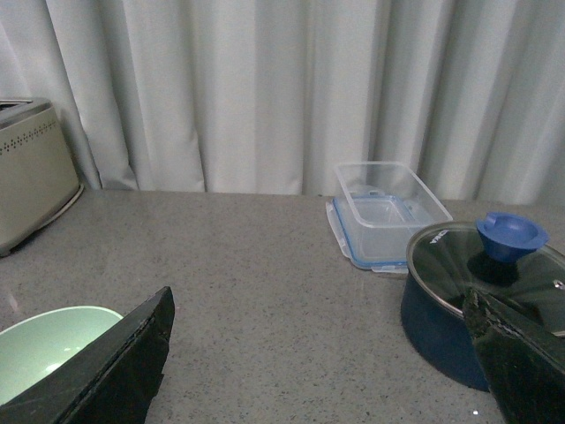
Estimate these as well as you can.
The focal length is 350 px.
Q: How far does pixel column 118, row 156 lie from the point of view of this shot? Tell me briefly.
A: Close to 65.3 cm.
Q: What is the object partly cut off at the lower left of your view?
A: A pale green bowl
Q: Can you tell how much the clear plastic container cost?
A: No, I can't tell its price.
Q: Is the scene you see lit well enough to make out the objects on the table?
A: Yes, the lighting is soft and even enough to see the objects clearly.
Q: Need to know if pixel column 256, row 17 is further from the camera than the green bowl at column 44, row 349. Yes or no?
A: Yes
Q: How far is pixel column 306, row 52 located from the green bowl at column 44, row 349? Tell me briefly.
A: Approximately 53.4 cm.
